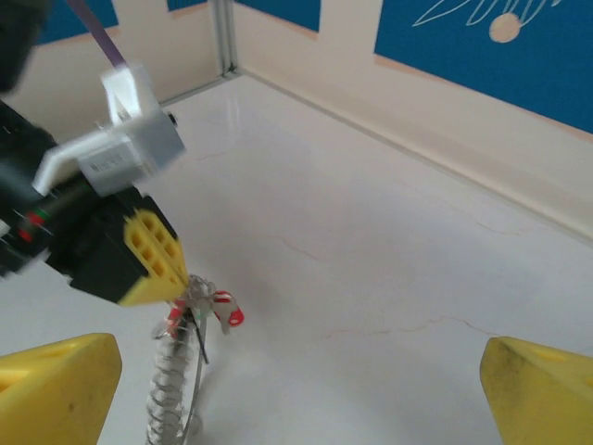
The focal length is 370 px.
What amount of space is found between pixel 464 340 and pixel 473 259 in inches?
4.86

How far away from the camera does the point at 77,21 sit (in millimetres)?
631

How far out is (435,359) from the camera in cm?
38.9

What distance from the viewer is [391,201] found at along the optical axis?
55.4 centimetres

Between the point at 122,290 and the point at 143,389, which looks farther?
the point at 143,389

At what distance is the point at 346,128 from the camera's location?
2.256 feet

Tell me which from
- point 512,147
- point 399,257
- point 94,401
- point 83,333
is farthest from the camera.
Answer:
point 512,147

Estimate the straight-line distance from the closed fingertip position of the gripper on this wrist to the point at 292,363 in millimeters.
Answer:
309

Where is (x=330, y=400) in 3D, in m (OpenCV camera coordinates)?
(0.035, 0.175, 0.358)

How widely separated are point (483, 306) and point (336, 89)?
1.590 ft

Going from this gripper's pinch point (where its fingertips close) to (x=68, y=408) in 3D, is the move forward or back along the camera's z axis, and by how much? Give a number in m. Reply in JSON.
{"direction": "back", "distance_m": 0.018}

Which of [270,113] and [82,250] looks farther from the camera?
[270,113]

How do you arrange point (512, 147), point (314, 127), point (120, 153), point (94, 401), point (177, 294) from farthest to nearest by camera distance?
point (314, 127) > point (512, 147) > point (177, 294) > point (120, 153) > point (94, 401)

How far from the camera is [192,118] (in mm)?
701

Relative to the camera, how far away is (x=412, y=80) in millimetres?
599

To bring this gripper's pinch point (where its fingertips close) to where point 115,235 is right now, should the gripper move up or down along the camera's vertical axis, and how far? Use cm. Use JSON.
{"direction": "up", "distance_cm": 2.6}

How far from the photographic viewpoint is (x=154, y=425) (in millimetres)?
275

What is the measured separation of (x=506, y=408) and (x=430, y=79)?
58.7cm

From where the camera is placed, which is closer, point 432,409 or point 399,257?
point 432,409

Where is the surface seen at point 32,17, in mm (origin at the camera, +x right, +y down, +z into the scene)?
(-137, -108, 190)

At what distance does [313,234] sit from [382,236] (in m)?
0.095

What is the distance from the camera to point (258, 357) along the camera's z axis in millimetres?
384

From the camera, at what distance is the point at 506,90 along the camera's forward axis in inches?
20.11

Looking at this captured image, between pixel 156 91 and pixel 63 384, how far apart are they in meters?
0.851

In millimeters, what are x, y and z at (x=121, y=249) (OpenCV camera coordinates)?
(-103, 16, 217)

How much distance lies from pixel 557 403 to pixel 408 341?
354mm

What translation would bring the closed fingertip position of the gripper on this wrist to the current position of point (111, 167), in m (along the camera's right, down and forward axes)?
(-0.096, -0.062, 0.093)
